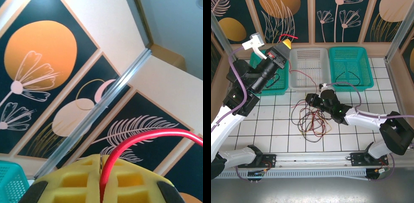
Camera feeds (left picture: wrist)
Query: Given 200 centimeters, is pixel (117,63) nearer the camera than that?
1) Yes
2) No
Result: 1
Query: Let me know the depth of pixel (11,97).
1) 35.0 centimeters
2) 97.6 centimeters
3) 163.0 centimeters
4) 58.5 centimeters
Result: 4
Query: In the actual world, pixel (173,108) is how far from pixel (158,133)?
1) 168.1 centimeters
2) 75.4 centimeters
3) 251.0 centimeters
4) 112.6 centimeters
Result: 2
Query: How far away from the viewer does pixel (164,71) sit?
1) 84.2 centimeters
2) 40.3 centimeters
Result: 1
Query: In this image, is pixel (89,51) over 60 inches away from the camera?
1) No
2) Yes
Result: 1
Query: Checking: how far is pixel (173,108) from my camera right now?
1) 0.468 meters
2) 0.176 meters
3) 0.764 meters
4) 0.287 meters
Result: 3
